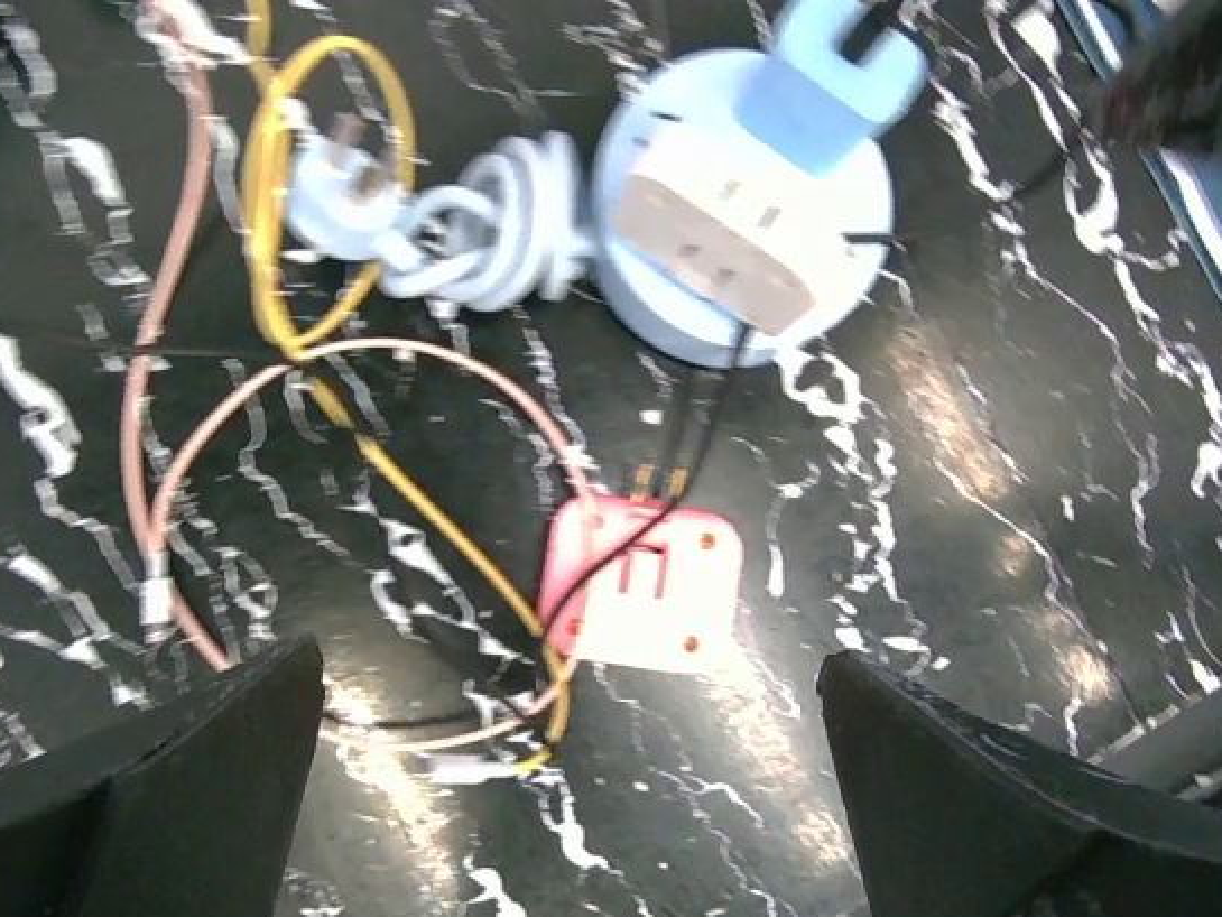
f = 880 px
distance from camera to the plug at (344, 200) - 27.6 cm
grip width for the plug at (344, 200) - 3.6 cm
